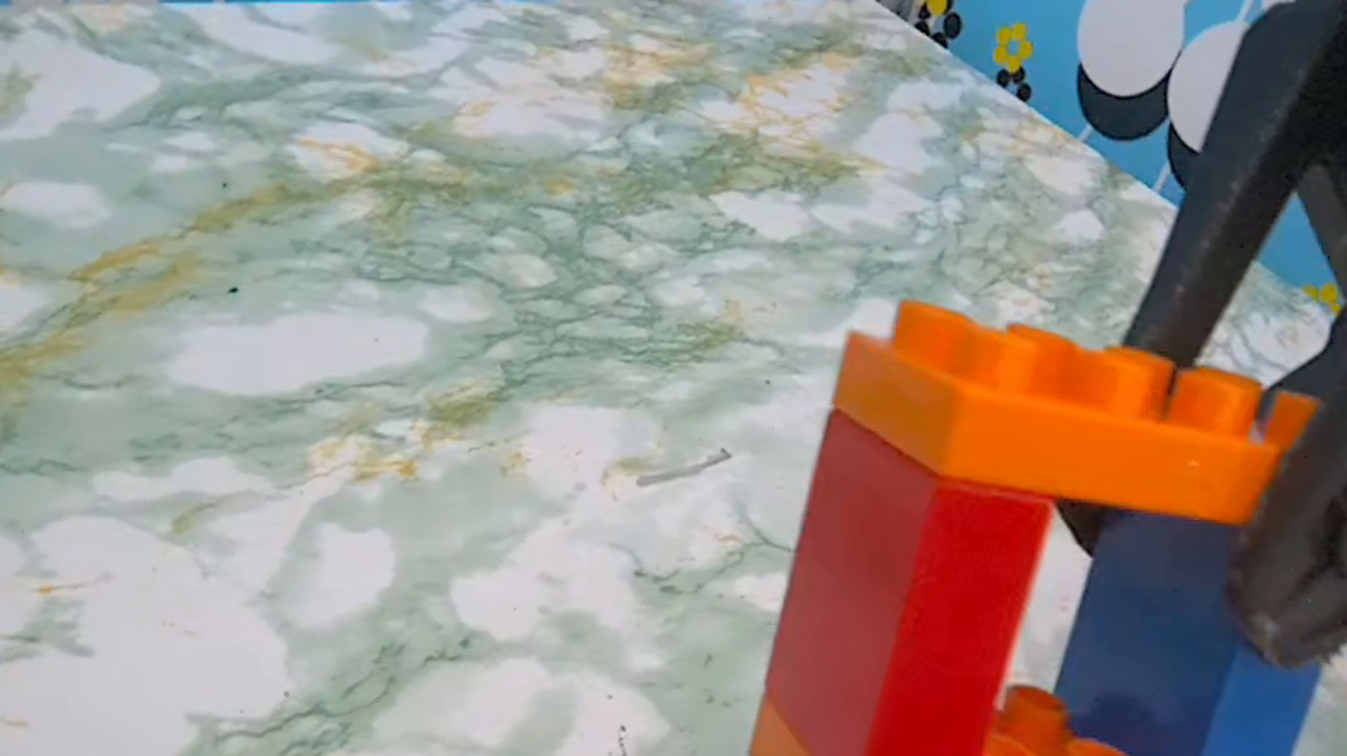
1. In this gripper camera view, is the orange brick @ (1025, 410) too wide to fit between fingers that open to 30 mm?
no
2. Should the orange brick @ (1025, 410) go left or right if it is to be horizontally centred in this photo?
left
